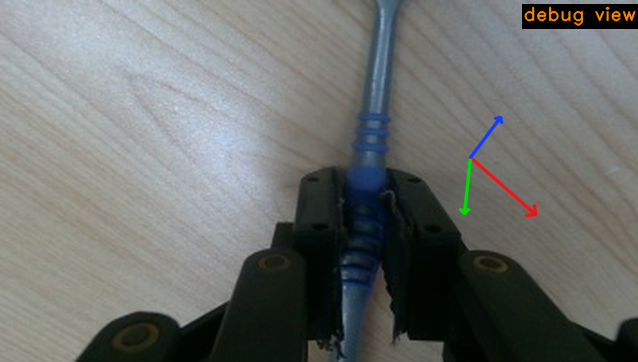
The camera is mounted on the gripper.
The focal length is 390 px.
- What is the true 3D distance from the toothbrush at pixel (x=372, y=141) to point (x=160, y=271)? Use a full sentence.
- Going straight from the toothbrush at pixel (x=372, y=141) to point (x=160, y=271) covers 73 mm.
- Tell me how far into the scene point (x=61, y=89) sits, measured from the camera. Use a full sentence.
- From the look of it, point (x=61, y=89) is 98 mm from the camera.
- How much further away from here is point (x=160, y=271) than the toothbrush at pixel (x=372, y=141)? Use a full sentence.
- Along the viewing axis, point (x=160, y=271) lies beyond the toothbrush at pixel (x=372, y=141) by 28 mm.
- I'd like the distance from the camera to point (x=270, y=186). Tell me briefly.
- Point (x=270, y=186) sits 106 mm from the camera.
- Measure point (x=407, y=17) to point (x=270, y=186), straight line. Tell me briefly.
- The estimated distance from point (x=270, y=186) to point (x=407, y=17) is 55 mm.
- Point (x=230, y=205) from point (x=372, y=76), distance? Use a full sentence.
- Measured in 3D, the distance from point (x=230, y=205) to point (x=372, y=76) is 51 mm.
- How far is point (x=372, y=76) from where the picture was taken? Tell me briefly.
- The z-distance from the camera to point (x=372, y=76) is 95 mm.
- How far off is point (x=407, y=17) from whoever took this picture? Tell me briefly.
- The camera depth at point (x=407, y=17) is 94 mm.
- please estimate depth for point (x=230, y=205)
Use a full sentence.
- Seen from the camera, point (x=230, y=205) lies at a depth of 108 mm.
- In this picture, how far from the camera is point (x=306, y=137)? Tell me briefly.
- Point (x=306, y=137) lies at roughly 102 mm from the camera.
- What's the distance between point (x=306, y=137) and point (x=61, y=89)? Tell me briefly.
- The estimated distance from point (x=61, y=89) to point (x=306, y=137) is 63 mm.
